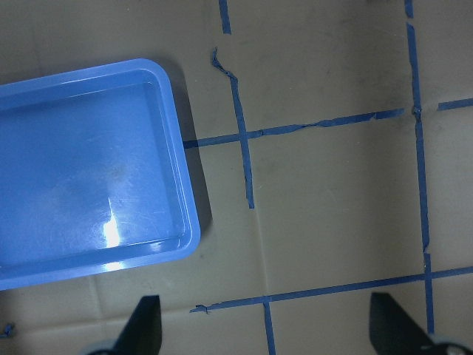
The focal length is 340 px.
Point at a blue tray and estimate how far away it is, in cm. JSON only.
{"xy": [97, 199], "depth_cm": 47.8}
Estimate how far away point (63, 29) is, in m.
0.45
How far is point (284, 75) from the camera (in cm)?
45.4
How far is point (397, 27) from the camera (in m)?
0.44
